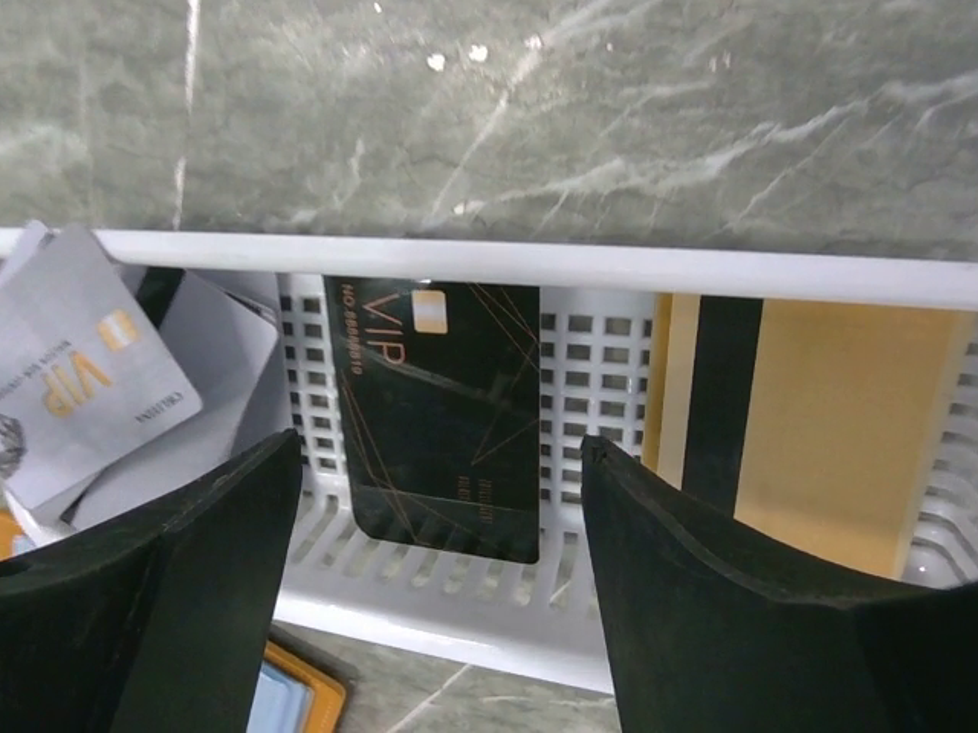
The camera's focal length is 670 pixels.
Seen from the wrist camera, the basket at (495, 614) is offset from the fingertips by 1.5 cm to the right.
Moving straight along its axis, the tool tip reaches the level of the black VIP card at (433, 339) after 3.3 cm.
